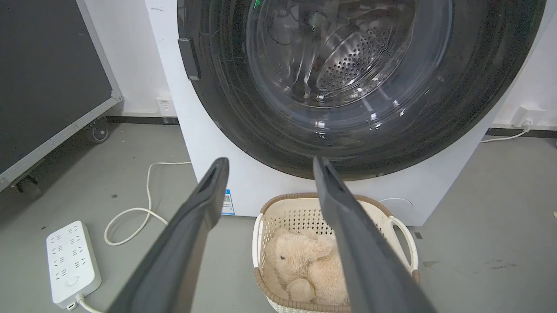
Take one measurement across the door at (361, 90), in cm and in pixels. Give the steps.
Actual size ≈ 46.7 cm
Edges: (195, 90), (506, 90)
Apparent size = 506 − 195 = 311 px
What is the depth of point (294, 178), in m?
0.494
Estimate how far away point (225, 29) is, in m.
0.317
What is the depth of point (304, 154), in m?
0.411
